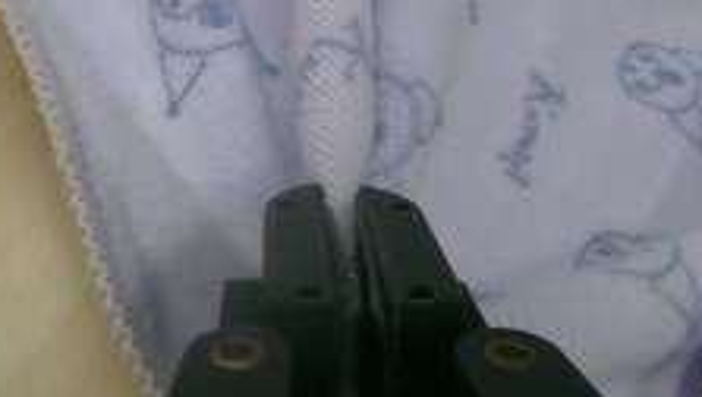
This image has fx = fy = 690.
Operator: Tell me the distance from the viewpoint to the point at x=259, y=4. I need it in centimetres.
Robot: 13.9 centimetres
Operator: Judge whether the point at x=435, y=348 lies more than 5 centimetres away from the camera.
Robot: Yes
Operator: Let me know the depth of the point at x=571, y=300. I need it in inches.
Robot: 5.3 inches
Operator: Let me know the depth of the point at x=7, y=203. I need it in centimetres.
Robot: 10.2 centimetres
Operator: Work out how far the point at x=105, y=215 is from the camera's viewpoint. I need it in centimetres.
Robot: 9.9 centimetres
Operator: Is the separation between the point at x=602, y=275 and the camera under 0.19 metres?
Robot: Yes
